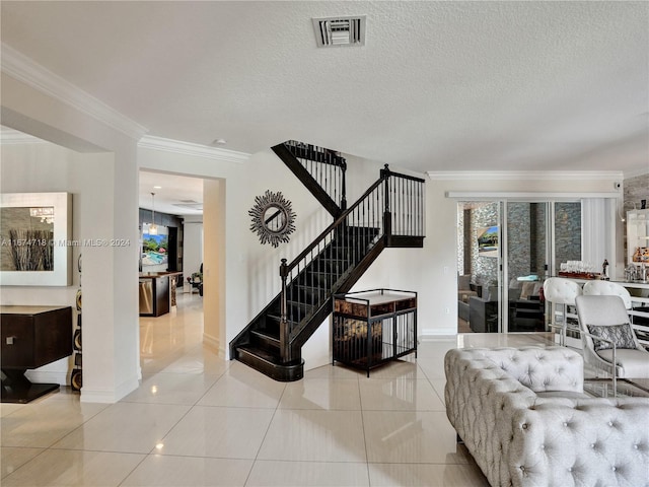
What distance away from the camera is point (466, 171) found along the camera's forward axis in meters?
5.91

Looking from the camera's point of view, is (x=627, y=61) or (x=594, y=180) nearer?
(x=627, y=61)

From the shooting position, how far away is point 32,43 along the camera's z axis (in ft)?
7.14

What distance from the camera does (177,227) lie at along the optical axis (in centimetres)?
1253

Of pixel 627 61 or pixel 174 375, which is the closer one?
pixel 627 61

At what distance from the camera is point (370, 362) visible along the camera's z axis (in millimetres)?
4105

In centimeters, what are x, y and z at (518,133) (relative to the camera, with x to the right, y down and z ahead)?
(222, -126, 394)

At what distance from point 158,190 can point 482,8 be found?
285 inches

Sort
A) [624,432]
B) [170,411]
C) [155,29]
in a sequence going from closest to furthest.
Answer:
[624,432]
[155,29]
[170,411]

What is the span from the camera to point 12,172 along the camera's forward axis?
3811 millimetres

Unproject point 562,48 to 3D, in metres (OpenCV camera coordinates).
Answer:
(1.57, -1.29, 2.27)

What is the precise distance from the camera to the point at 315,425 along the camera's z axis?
2.91m

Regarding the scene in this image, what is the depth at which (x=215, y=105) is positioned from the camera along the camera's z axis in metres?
3.12

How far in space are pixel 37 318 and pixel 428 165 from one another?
5378 mm

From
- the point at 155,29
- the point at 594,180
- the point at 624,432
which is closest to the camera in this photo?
the point at 624,432

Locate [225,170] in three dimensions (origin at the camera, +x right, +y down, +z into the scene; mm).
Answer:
(-1333, -977, 4641)

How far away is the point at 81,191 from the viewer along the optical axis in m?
3.48

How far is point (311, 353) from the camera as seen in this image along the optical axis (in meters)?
4.41

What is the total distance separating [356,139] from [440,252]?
2802 mm

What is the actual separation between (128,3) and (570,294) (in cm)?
597

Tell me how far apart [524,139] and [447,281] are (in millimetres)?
2680

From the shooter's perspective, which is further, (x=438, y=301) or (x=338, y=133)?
(x=438, y=301)

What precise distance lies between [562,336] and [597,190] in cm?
260
